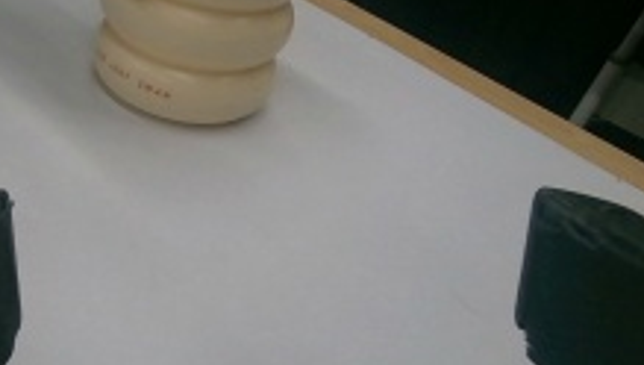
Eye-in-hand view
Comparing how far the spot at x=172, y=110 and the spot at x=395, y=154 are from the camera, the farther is the spot at x=395, y=154.
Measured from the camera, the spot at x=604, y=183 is 436 millimetres away.
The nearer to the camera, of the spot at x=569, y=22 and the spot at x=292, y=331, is the spot at x=292, y=331.
